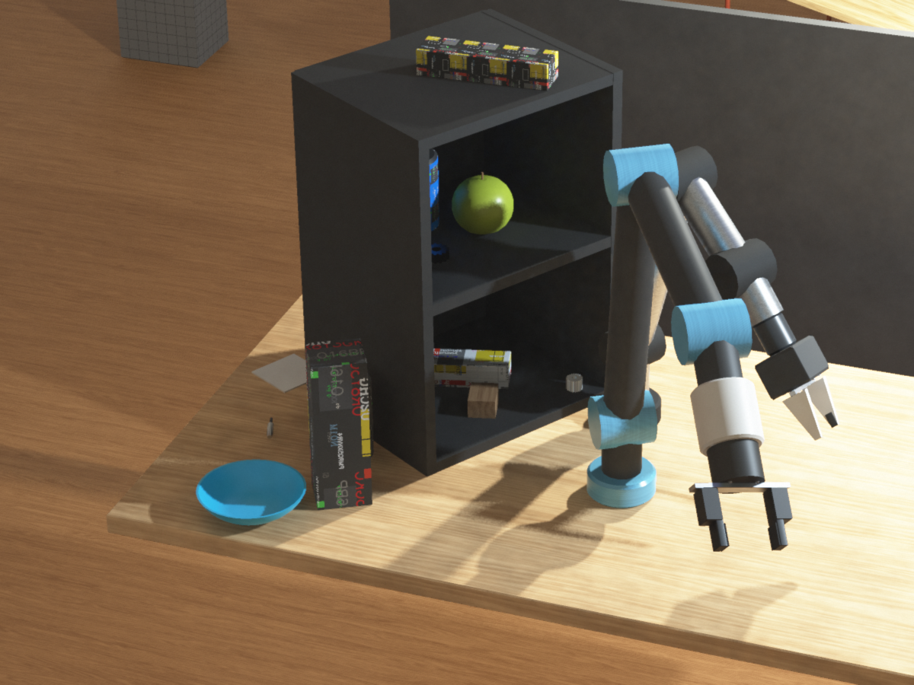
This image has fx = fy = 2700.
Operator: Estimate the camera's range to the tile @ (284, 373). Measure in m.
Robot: 3.8 meters
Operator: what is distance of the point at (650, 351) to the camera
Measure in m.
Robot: 3.7 meters
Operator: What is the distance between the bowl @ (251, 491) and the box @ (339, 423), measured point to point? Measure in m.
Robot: 0.2 meters
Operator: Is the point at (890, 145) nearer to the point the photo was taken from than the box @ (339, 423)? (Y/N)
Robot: N
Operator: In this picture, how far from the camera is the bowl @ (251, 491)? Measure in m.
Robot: 3.6 meters
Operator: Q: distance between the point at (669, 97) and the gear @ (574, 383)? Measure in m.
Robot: 0.6 meters
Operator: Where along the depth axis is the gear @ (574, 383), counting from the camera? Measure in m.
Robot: 3.8 meters
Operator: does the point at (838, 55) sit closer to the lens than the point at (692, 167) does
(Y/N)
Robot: N
